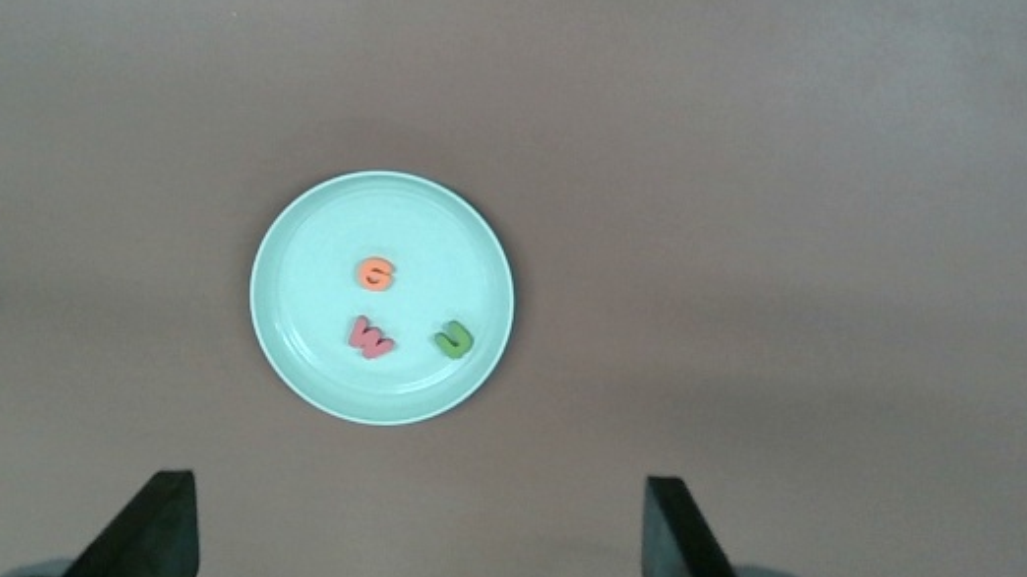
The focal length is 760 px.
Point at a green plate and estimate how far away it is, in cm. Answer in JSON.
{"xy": [305, 256], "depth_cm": 58.5}
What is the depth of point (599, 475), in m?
0.62
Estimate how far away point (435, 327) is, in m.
0.60
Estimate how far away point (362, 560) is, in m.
0.64
